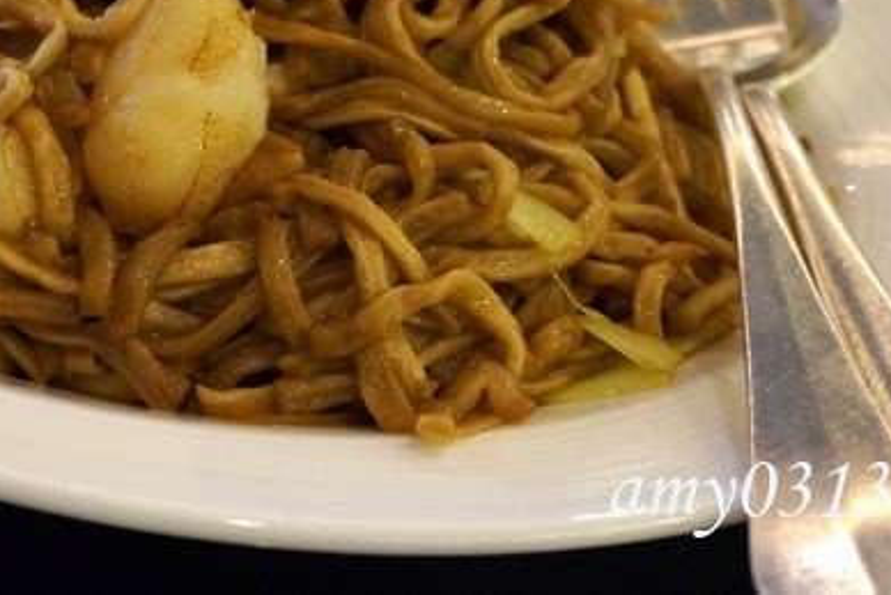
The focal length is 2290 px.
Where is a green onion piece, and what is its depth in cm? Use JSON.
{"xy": [609, 384], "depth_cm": 35.9}
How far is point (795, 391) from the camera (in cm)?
32.2
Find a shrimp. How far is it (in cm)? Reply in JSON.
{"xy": [177, 99], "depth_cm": 35.1}
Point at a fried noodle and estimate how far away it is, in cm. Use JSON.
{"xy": [159, 79], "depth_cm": 35.3}
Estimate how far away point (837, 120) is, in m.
0.422
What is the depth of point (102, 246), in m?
0.353
